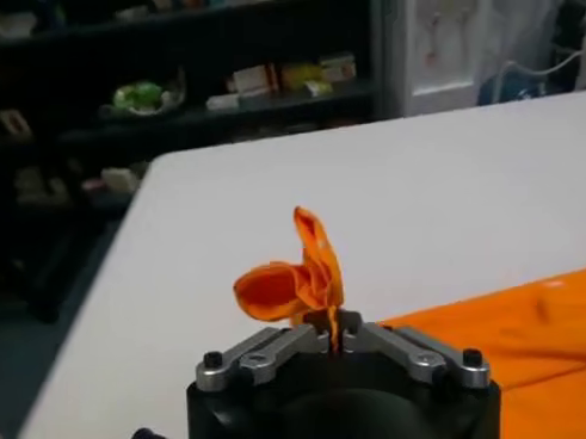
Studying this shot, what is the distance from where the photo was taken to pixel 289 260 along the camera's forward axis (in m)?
0.440

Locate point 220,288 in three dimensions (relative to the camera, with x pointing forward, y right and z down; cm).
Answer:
(42.7, -7.8, 7.4)

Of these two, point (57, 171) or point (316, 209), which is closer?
point (316, 209)

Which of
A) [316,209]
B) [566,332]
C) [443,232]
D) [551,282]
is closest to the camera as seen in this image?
[566,332]

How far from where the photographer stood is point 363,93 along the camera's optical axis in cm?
156.5

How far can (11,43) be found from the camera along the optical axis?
1.462m

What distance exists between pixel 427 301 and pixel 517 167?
0.258 metres

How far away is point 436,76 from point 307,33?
0.578 meters

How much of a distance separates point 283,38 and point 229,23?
0.228 meters

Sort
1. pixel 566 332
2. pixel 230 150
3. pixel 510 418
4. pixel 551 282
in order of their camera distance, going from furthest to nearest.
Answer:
pixel 230 150
pixel 551 282
pixel 566 332
pixel 510 418

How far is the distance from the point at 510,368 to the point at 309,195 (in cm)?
31.2

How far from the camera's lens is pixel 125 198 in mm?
1811

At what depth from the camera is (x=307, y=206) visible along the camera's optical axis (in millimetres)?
508

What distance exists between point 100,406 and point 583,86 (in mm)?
2242

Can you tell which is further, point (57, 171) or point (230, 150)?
point (57, 171)

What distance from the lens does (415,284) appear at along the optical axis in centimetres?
38.3

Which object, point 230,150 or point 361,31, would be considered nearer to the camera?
point 230,150

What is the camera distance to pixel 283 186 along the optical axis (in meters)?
0.554

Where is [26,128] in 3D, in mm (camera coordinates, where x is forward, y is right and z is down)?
(1744, -1153, -395)

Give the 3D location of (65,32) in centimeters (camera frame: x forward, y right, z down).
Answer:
(143.7, -81.6, -66.8)

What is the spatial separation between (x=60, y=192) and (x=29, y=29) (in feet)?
2.230

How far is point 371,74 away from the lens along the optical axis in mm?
1685

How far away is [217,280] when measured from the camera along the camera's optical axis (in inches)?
17.13
